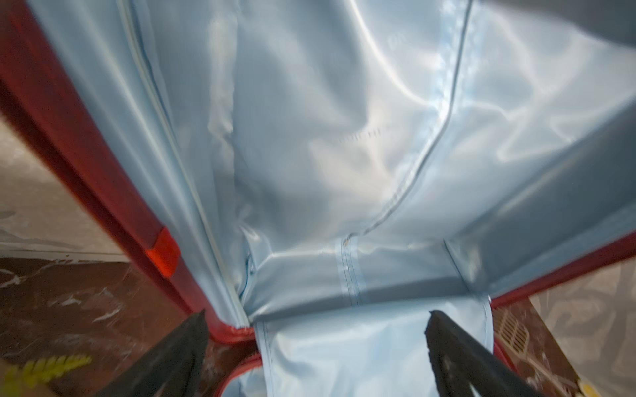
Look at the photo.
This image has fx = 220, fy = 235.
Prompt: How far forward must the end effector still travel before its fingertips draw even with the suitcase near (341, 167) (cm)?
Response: 12.2

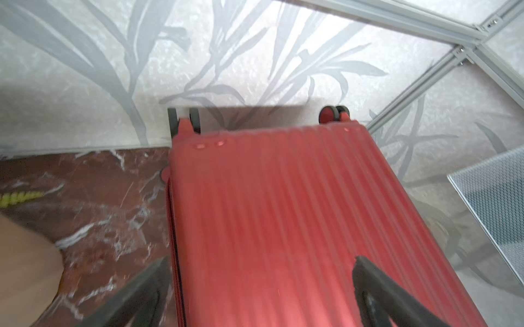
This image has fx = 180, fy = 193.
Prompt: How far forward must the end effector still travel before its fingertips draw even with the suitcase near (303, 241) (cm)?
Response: 10.8

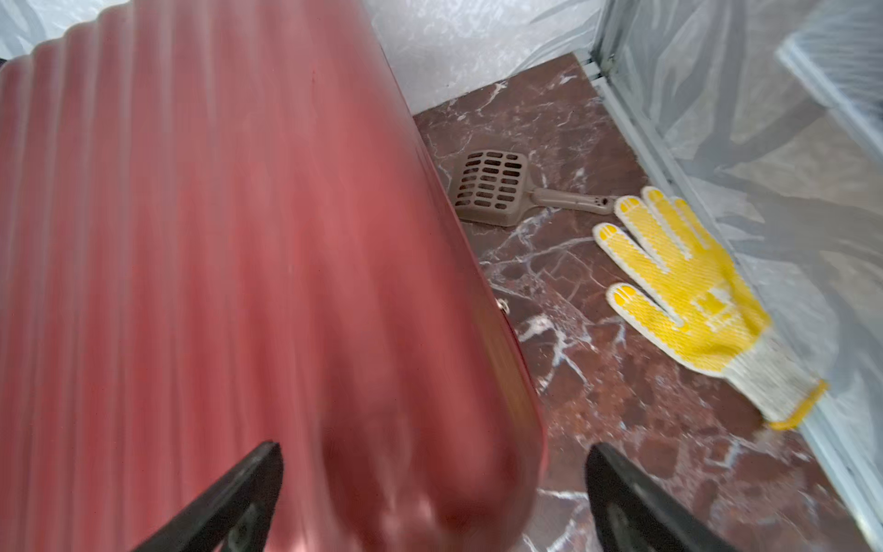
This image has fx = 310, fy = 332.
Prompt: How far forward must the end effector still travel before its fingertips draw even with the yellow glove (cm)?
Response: 19.2

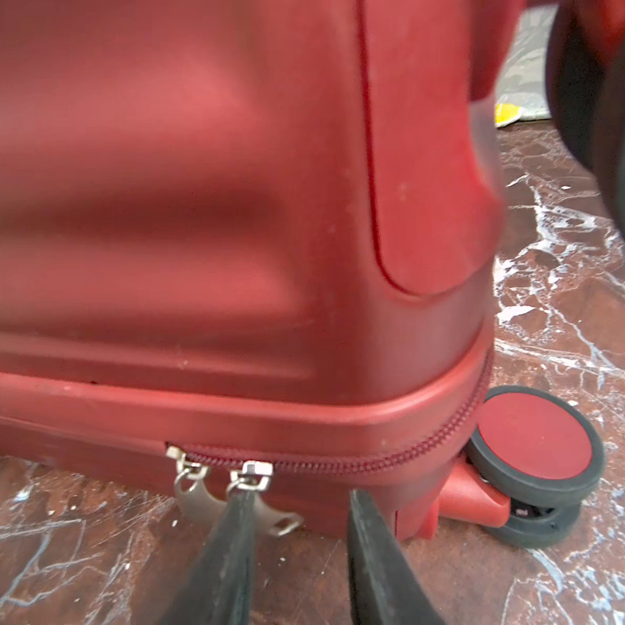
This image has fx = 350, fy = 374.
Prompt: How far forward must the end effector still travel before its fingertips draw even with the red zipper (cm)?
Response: 1.4

